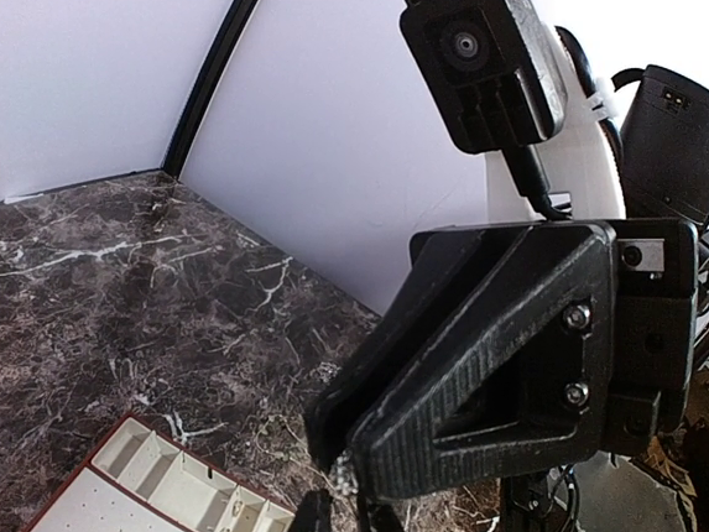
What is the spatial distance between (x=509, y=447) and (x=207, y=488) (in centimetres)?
25.8

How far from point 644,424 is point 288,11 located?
2.473 feet

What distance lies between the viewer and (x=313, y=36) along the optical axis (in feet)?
2.108

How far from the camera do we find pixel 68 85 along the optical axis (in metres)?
0.433

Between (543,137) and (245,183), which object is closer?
(543,137)

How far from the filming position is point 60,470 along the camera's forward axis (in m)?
0.224

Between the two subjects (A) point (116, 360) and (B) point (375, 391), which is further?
(A) point (116, 360)

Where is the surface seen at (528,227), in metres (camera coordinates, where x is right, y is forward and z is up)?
(0.047, 0.108, 0.011)

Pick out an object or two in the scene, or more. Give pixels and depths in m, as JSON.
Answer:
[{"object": "marble table", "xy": [98, 303], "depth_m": 0.376}]

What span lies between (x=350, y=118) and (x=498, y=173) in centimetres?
57.8

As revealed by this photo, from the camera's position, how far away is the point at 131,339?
0.366 metres

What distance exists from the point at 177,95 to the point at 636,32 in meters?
0.766

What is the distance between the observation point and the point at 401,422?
0.231 ft

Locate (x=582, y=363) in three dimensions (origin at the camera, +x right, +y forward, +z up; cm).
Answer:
(5.7, 9.4, -2.4)

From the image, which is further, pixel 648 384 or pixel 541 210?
pixel 541 210

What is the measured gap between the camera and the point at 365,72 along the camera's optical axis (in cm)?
63.8

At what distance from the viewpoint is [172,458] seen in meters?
0.268

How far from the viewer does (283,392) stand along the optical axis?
419mm
